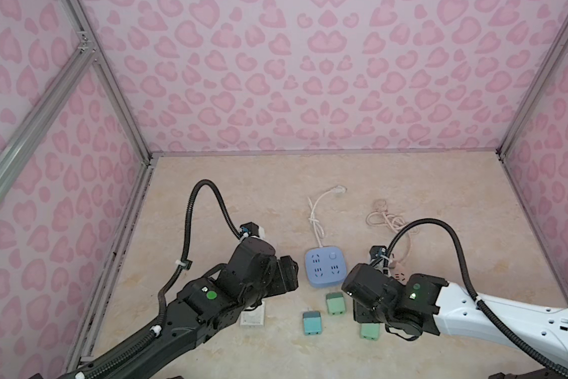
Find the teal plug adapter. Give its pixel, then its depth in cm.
(313, 322), 86.2 cm
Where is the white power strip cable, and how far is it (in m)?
(338, 189), 1.112 m
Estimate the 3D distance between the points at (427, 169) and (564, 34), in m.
0.487
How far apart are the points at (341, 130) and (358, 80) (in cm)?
18.7
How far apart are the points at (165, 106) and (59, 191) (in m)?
0.388
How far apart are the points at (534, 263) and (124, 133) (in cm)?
122.3
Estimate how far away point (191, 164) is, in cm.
121.6
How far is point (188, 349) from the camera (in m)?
0.526
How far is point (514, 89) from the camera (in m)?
1.088
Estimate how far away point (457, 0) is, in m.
0.906
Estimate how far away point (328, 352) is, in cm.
84.1
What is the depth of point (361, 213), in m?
1.078
